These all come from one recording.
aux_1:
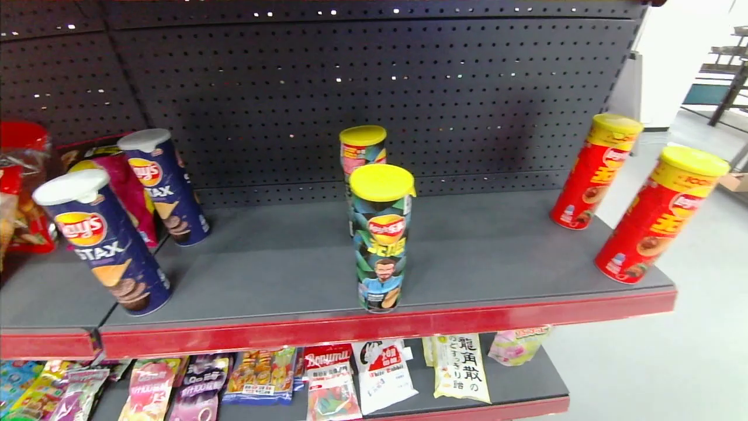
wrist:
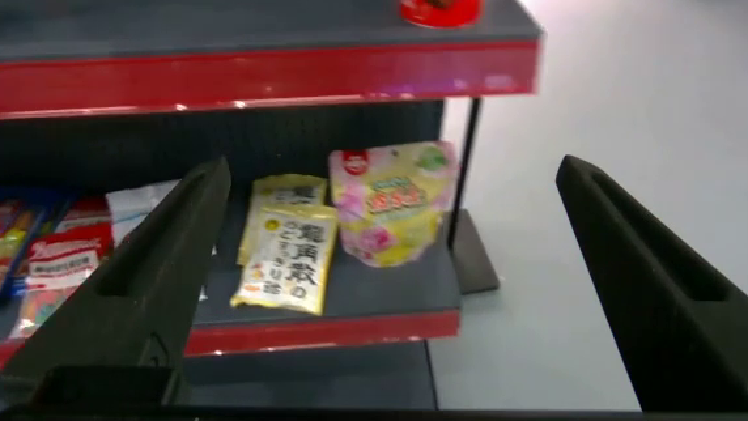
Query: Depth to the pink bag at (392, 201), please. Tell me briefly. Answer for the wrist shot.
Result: Measured from the camera, the pink bag at (392, 201) is 62.3 cm away.
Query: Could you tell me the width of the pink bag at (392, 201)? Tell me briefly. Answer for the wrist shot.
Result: The pink bag at (392, 201) measures 16.9 cm across.
